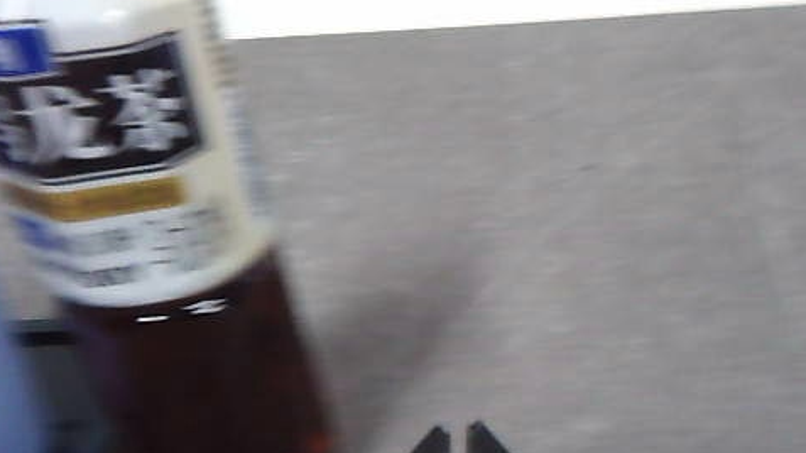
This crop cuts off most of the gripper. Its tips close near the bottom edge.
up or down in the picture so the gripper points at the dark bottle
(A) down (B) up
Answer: B
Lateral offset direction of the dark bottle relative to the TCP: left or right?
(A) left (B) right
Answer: A
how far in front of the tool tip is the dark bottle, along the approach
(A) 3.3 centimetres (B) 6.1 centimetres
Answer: B
